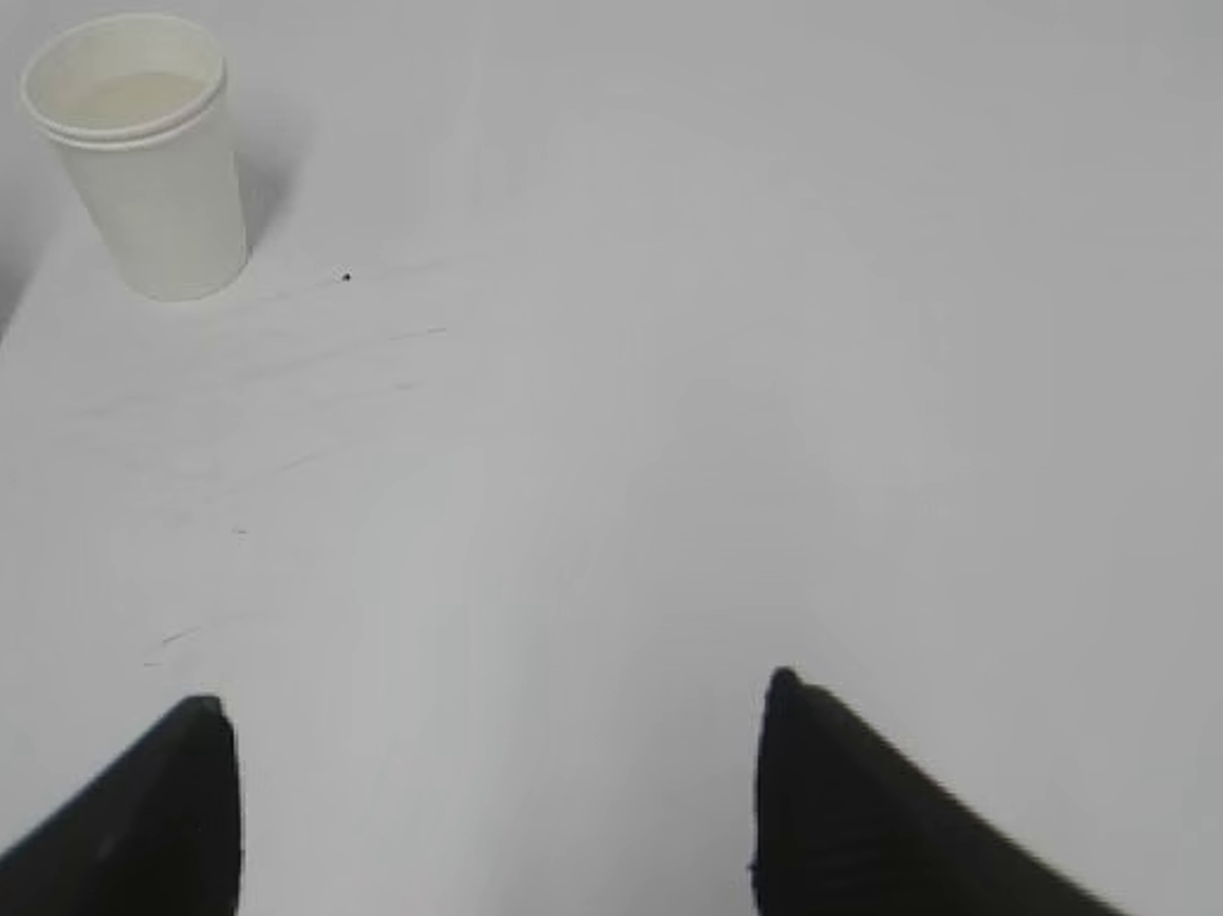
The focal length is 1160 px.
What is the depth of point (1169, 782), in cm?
34.6
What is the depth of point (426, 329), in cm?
46.2
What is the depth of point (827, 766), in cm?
10.1
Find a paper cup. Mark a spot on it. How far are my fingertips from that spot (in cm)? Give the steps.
Where the fingertips would meet: pixel (497, 766), depth ≈ 12.1 cm
Paper cup: pixel (121, 93), depth ≈ 43.5 cm
Forward = object depth - fingertip depth = 43.5 - 12.1 = 31.4 cm
Right of the fingertips ≈ -14.3 cm
Down from the fingertips ≈ -18.6 cm
Total distance = √(forward² + right² + down²) = √(31.4² + (-14.3)² + (-18.6)²) = 39.2 cm
